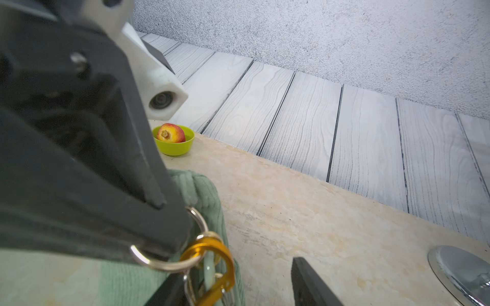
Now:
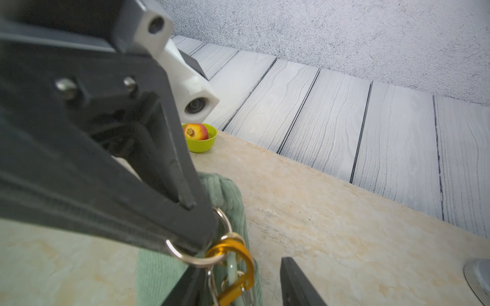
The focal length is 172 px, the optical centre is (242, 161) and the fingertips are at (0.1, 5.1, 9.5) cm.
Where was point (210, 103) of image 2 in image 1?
[178, 98]
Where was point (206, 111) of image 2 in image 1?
[174, 107]
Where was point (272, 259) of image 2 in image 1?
[254, 264]
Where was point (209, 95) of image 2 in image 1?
[177, 89]
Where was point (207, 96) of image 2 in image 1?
[174, 90]
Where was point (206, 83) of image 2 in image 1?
[173, 76]
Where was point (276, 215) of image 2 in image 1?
[256, 217]
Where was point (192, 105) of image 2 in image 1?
[157, 100]
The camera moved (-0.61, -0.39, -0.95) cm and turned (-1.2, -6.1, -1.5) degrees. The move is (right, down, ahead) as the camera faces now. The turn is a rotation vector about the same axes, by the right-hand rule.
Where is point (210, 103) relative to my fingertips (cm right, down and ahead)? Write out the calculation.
In image 1: (178, 98)
Lens distortion: small
With the camera's turn undone = (178, 98) rotated by (1.2, 6.1, 1.5) degrees = (199, 95)
Parallax in x = 199 − 210 = -11 px
Pixels from centre = 199 − 242 = -43 px
Depth = (focal length × move right − pixels from centre × move ahead) ÷ parallax = (172 × (-0.61) − (-43) × (-0.95)) ÷ (-11) = (-104.92 − 40.85) ÷ (-11) = -145.77 ÷ (-11) = 13.3 cm
Right of the camera ≈ -2.5 cm
Down from the camera ≈ -4.2 cm
Offset = (right, down, depth) − fingertips = (-2.5, -4.2, 13.3) − (0.1, 5.1, 9.5) = (-2.6, -9.3, 3.8) cm
Between the fingers? no
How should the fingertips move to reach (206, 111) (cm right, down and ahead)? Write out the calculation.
In image 1: (174, 107)
Lens distortion: small
With the camera's turn undone = (174, 107) rotated by (1.2, 6.1, 1.5) degrees = (195, 103)
Parallax in x = 195 − 206 = -11 px
Pixels from centre = 195 − 242 = -47 px
Depth = (focal length × move right − pixels from centre × move ahead) ÷ parallax = (172 × (-0.61) − (-47) × (-0.95)) ÷ (-11) = (-104.92 − 44.65) ÷ (-11) = -149.57 ÷ (-11) = 13.6 cm
Right of the camera ≈ -2.8 cm
Down from the camera ≈ -3.7 cm
Offset = (right, down, depth) − fingertips = (-2.8, -3.7, 13.6) − (0.1, 5.1, 9.5) = (-2.9, -8.8, 4.1) cm
Between the fingers? no
